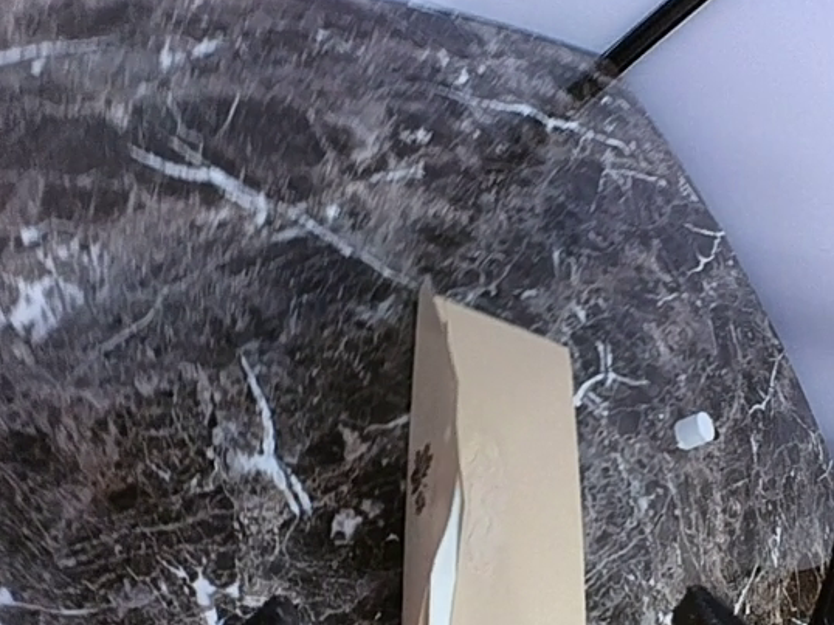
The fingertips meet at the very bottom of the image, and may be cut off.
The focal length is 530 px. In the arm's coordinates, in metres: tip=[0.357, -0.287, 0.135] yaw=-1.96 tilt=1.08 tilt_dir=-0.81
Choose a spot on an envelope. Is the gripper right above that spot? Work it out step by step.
Envelope: at (495, 514)
Spot straight below the gripper: (293, 614)
Error right in the image ≈ 0.095 m
Error up in the image ≈ 0.053 m
Image right, in the arm's axes = (cos(yaw), sin(yaw)) = (cos(-1.96), sin(-1.96)) = (-0.379, -0.925)
Image up, in the arm's axes = (-sin(yaw), cos(yaw)) = (0.925, -0.379)
Move = error right · image right + error up · image up = 0.095 · (-0.379, -0.925) + 0.053 · (0.925, -0.379) = (0.013, -0.108) m
Goal = tip + move = (0.357, -0.287) + (0.013, -0.108) = (0.370, -0.395) m
Length of the move = √(0.013² + (-0.108)²) = 0.109 m
Lined up (within 0.02 m)? 0.109 ≥ 0.02, so no
